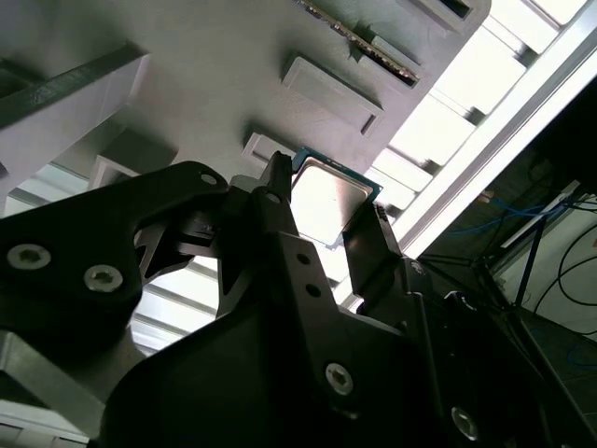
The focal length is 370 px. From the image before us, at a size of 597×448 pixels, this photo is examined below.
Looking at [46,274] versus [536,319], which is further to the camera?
[536,319]

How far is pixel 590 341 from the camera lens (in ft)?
5.022

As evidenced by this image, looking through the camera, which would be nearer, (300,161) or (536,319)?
(300,161)

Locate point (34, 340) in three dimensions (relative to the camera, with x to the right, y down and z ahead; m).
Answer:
(-0.044, 0.020, 0.061)

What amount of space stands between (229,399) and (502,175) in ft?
4.413

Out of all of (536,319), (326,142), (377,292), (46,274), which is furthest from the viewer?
(536,319)

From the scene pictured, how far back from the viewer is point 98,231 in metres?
0.077

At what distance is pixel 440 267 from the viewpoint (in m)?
1.361

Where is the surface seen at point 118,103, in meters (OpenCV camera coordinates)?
(-0.095, -0.063, 0.193)

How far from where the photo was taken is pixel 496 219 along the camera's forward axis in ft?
4.248

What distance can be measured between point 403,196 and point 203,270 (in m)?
0.163

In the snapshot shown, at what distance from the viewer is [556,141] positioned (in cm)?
107.5

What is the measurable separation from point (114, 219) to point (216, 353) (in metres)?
0.039

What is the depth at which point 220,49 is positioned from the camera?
0.642 ft

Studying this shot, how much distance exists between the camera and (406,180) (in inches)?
9.82

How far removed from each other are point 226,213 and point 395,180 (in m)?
0.167

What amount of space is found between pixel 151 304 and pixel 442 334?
280 mm

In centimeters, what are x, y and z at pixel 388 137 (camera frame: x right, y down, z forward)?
(5.5, -5.1, 22.4)

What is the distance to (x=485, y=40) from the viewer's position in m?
0.201

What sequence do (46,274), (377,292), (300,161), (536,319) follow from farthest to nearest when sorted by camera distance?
1. (536,319)
2. (300,161)
3. (377,292)
4. (46,274)

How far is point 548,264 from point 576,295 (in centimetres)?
22.1

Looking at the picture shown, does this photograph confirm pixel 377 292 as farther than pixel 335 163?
No

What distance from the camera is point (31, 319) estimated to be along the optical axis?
0.060 meters
